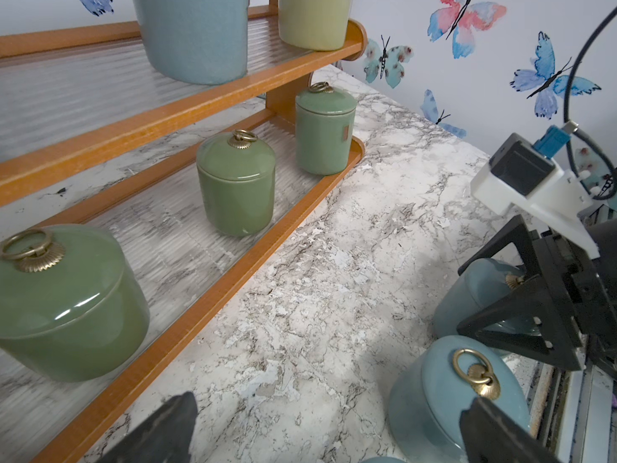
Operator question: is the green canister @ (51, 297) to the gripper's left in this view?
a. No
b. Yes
b
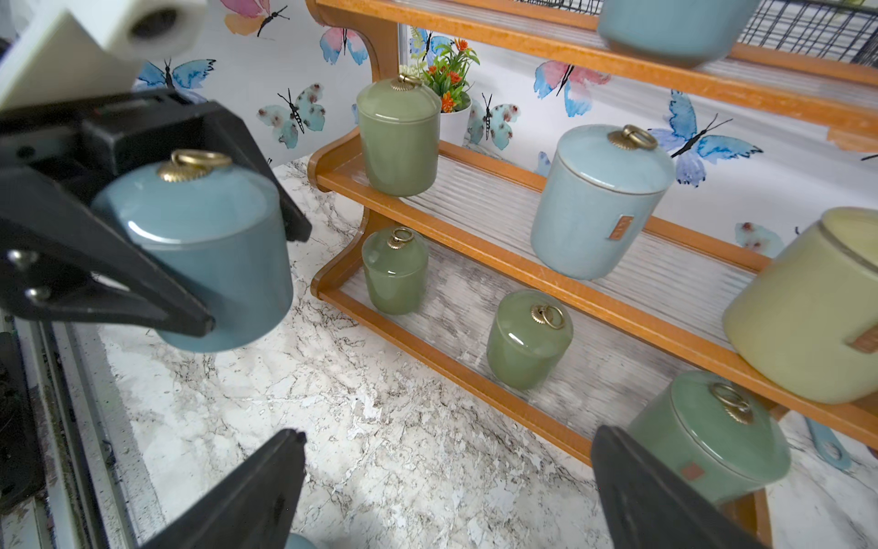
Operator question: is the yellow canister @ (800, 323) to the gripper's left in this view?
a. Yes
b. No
b
